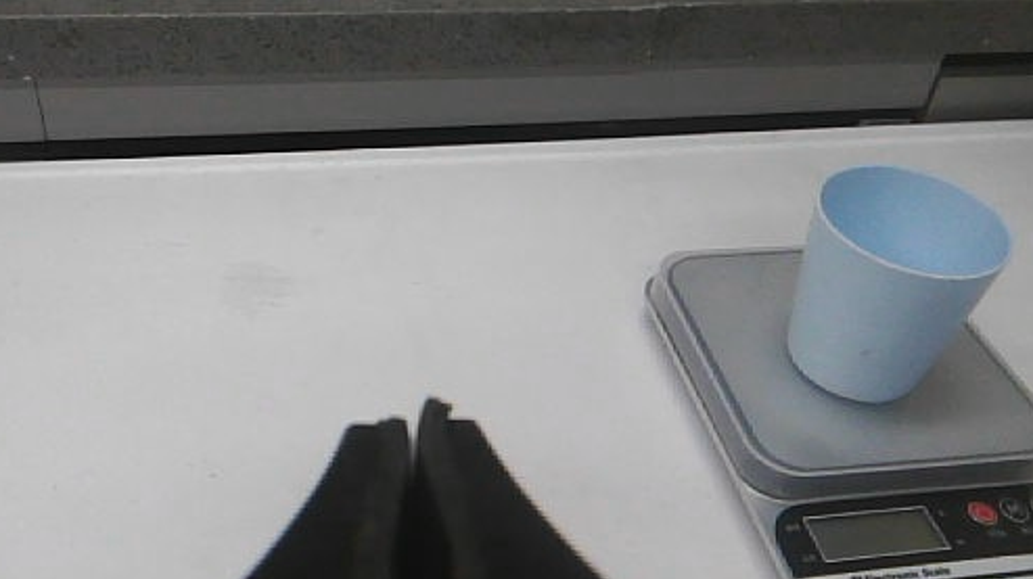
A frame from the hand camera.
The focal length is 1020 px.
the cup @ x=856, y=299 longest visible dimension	100 millimetres.
